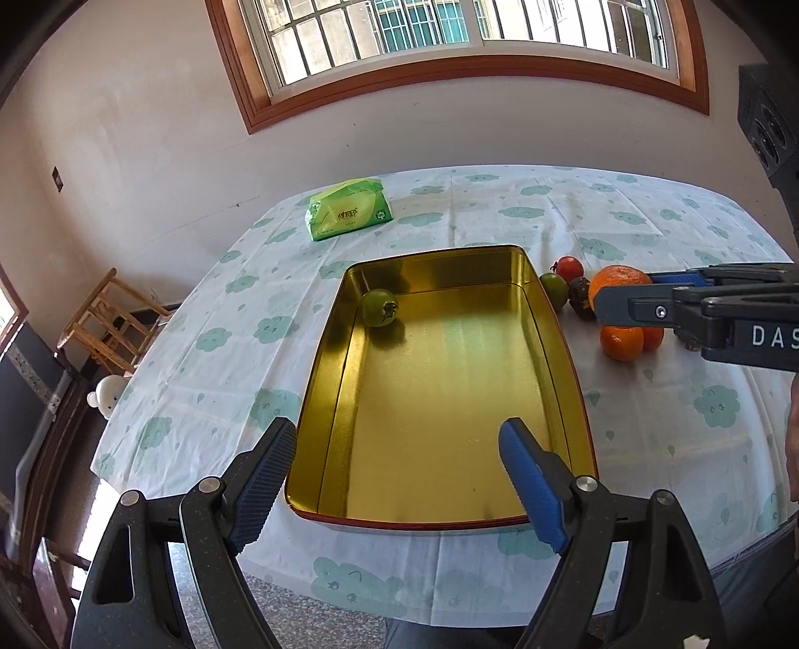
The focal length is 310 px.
Input: To make space for a caption beside the green fruit at x=378, y=305, away from the red tomato at x=570, y=269, should the image be padded on the right or left edge?
Output: Left.
Input: If the robot collected items in top-down order as shown in the photo, which of the green fruit at x=378, y=305 or the green tissue pack at x=348, y=206 would be collected later?
Output: The green fruit.
Input: Should a claim that the green tissue pack at x=348, y=206 takes up less space than the green fruit at x=378, y=305 be corrected?
Output: Yes.
Input: If the photo is flipped horizontally, on which side of the green tissue pack at x=348, y=206 would the red tomato at x=570, y=269 appear: left or right?
Output: Left.
